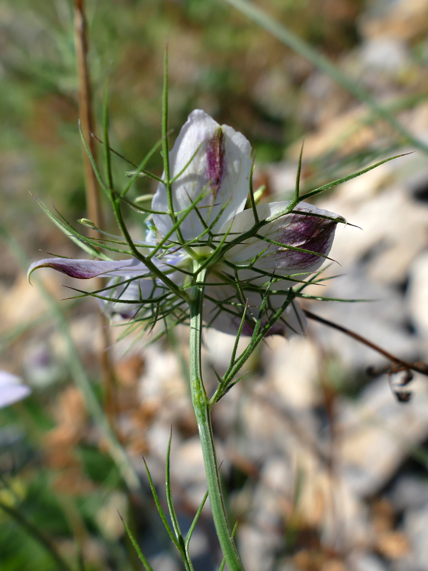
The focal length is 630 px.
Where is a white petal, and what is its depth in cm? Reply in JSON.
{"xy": [205, 173], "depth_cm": 7.9}
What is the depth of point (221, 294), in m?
0.09
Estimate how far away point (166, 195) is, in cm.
7.9
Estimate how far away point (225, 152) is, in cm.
7.8
